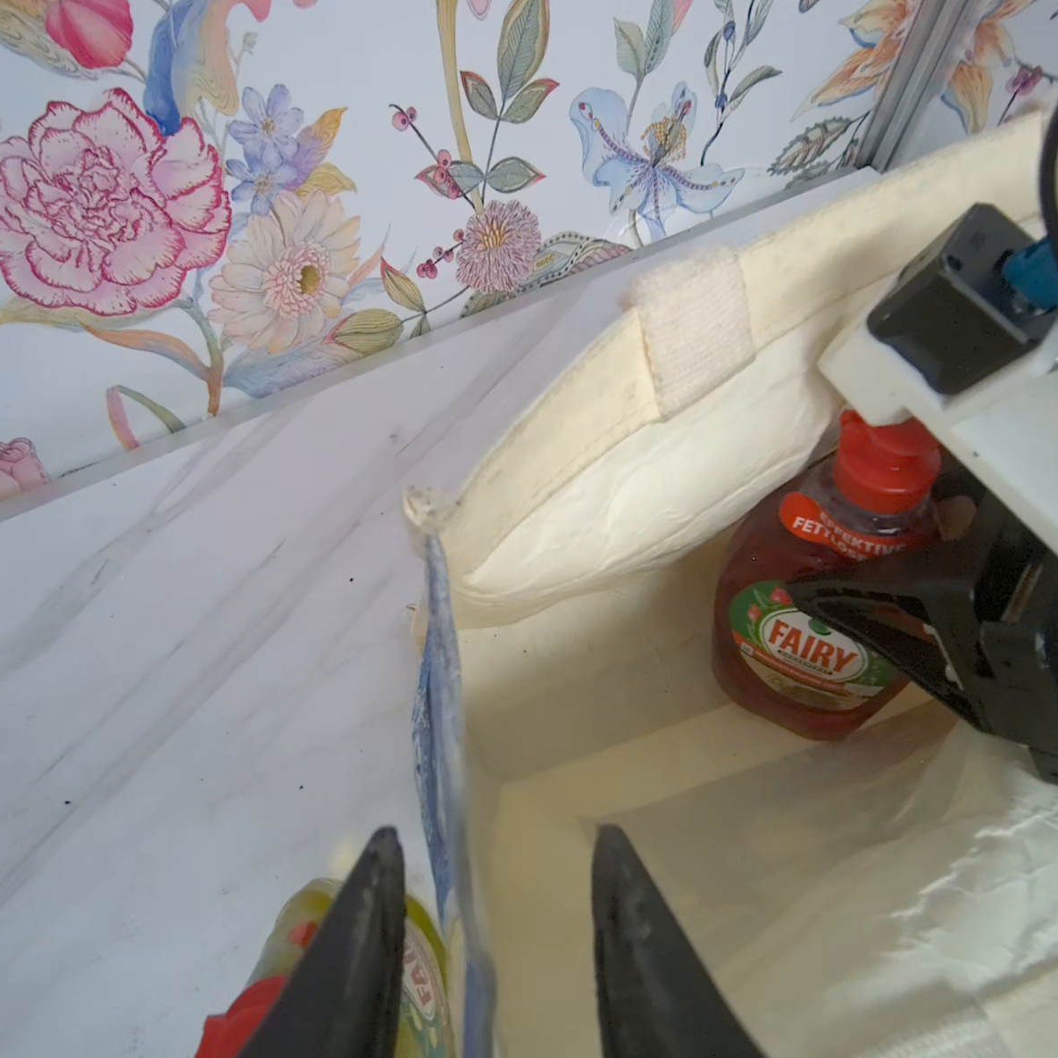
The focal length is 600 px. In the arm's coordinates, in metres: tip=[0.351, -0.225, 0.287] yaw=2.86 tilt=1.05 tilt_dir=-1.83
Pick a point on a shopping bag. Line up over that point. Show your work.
Shopping bag: at (579, 502)
Where the gripper would land: (516, 920)
Error right in the picture ≈ 0.026 m
Error up in the picture ≈ 0.108 m
Picture right, in the arm's axes = (cos(yaw), sin(yaw)) = (cos(2.86), sin(2.86)) = (-0.961, 0.278)
Picture up, in the arm's axes = (-sin(yaw), cos(yaw)) = (-0.278, -0.961)
Move = error right · picture right + error up · picture up = 0.026 · (-0.961, 0.278) + 0.108 · (-0.278, -0.961) = (-0.055, -0.097) m
Goal = tip + move = (0.351, -0.225) + (-0.055, -0.097) = (0.296, -0.322) m
Distance to move = √((-0.055)² + (-0.097)²) = 0.112 m
Lined up before moving (within 0.02 m)? 0.112 ≥ 0.02, so no
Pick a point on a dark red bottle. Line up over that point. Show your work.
Dark red bottle: at (762, 669)
Where the gripper would land: (516, 920)
Error right in the picture ≈ 0.120 m
Error up in the picture ≈ 0.092 m
Picture right, in the arm's axes = (cos(yaw), sin(yaw)) = (cos(2.86), sin(2.86)) = (-0.961, 0.278)
Picture up, in the arm's axes = (-sin(yaw), cos(yaw)) = (-0.278, -0.961)
Move = error right · picture right + error up · picture up = 0.120 · (-0.961, 0.278) + 0.092 · (-0.278, -0.961) = (-0.141, -0.055) m
Goal = tip + move = (0.351, -0.225) + (-0.141, -0.055) = (0.210, -0.280) m
Distance to move = √((-0.141)² + (-0.055)²) = 0.151 m
Lined up before moving (within 0.02 m)? 0.151 ≥ 0.02, so no
